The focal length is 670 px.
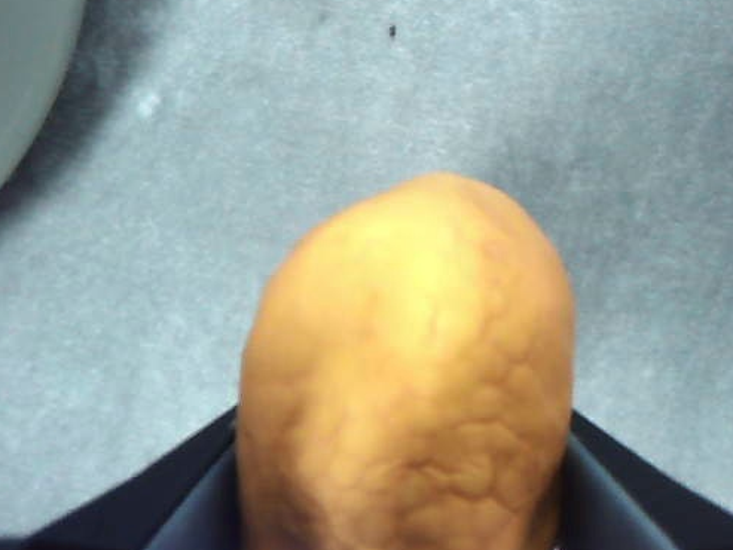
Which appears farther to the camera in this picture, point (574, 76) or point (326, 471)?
point (574, 76)

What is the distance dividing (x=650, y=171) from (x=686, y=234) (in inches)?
0.89

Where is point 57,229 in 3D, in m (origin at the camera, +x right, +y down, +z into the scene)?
(-0.106, -0.016, 0.239)

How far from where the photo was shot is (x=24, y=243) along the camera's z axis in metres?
0.240

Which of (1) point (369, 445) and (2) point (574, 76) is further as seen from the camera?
(2) point (574, 76)

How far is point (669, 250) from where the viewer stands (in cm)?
20.6

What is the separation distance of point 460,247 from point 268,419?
3.5 cm

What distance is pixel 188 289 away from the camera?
23.0cm

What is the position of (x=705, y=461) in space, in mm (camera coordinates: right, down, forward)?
(104, 57, 201)

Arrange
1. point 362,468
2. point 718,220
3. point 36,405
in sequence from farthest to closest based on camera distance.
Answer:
1. point 36,405
2. point 718,220
3. point 362,468

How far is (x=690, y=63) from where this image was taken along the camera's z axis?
20.9 centimetres

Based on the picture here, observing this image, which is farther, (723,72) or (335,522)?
(723,72)

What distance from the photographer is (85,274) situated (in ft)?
0.775

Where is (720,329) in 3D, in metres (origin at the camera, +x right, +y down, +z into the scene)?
(0.109, 0.017, 0.203)

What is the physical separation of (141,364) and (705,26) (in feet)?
0.702

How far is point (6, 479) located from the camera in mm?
236

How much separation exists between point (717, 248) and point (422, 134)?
0.327 feet

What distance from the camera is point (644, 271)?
207 millimetres

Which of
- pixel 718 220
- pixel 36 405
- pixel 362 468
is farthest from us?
pixel 36 405

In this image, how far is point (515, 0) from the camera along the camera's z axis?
0.219m

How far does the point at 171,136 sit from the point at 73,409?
0.325 ft

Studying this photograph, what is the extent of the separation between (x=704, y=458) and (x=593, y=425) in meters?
0.111

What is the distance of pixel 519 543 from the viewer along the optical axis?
0.293 ft
